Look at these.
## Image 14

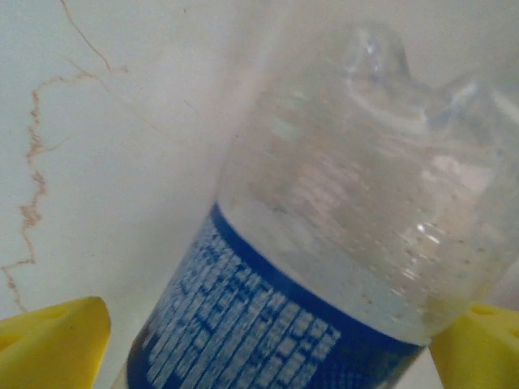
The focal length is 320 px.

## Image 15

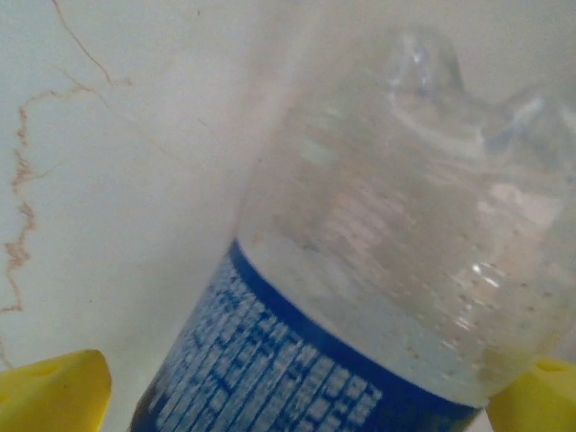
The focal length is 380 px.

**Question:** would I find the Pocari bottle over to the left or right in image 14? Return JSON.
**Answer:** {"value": "right"}

